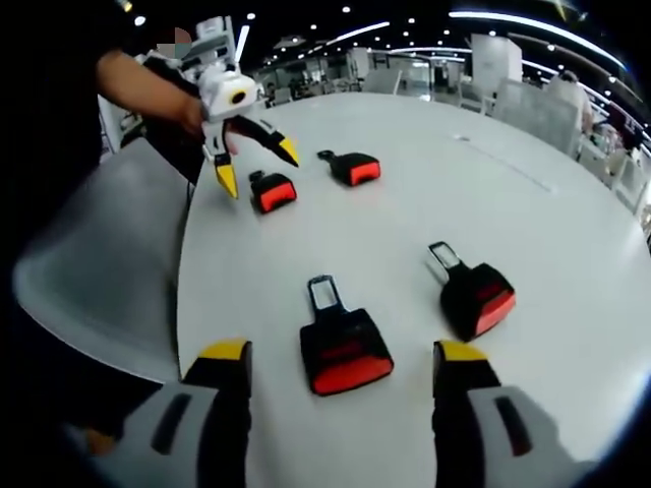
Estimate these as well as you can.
How much distance separates the camera from the spot at pixel (184, 343)?
A) 14.7 cm
B) 27.9 cm
Answer:
A) 14.7 cm
Depth-wise, which is further back, the spot at pixel (287, 76) or the spot at pixel (442, 344)?
A) the spot at pixel (442, 344)
B) the spot at pixel (287, 76)
Answer:
B) the spot at pixel (287, 76)
What is the depth value of the spot at pixel (467, 246)?
A) 4.9 cm
B) 9.4 cm
C) 2.6 cm
D) 18.0 cm
Answer:
D) 18.0 cm
Measure how far the spot at pixel (459, 116) and the spot at pixel (211, 199) are from each other.
A) 23.7 cm
B) 45.6 cm
C) 87.5 cm
D) 12.4 cm
Answer:
C) 87.5 cm
How far into the scene is the spot at pixel (211, 199), counting from the camera?
A) 32.7 cm
B) 112.0 cm
C) 17.7 cm
D) 60.6 cm
Answer:
A) 32.7 cm
Of the two, the spot at pixel (454, 362) and the spot at pixel (459, 116), which is closest to the camera?
A) the spot at pixel (459, 116)
B) the spot at pixel (454, 362)
Answer:
B) the spot at pixel (454, 362)
Please give distance of the spot at pixel (442, 344) from the spot at pixel (467, 246).
A) 12.8 cm
B) 5.9 cm
Answer:
A) 12.8 cm
What is the Euclidean distance between the spot at pixel (184, 343) and the spot at pixel (287, 76)?
A) 364.2 cm
B) 670.9 cm
Answer:
B) 670.9 cm
